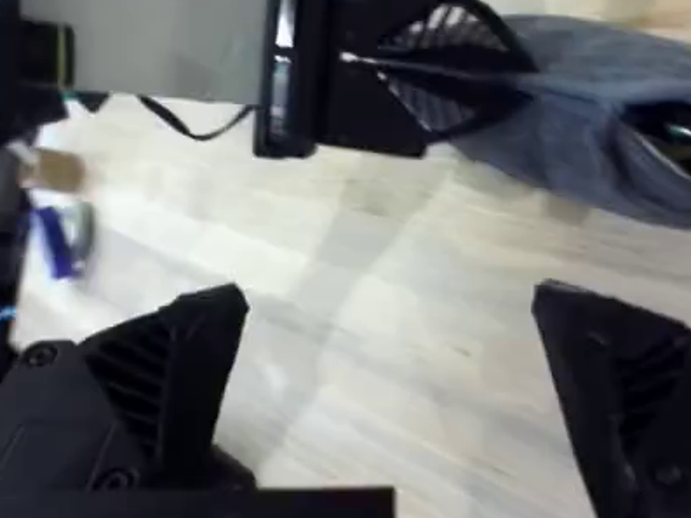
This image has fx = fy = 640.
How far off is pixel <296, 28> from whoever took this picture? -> roughly 11.0 inches
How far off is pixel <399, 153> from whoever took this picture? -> roughly 11.7 inches
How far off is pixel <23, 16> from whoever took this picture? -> roughly 8.2 inches
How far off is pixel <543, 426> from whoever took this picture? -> roughly 14.5 inches
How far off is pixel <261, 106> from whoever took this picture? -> roughly 11.3 inches
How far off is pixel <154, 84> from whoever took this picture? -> roughly 9.6 inches
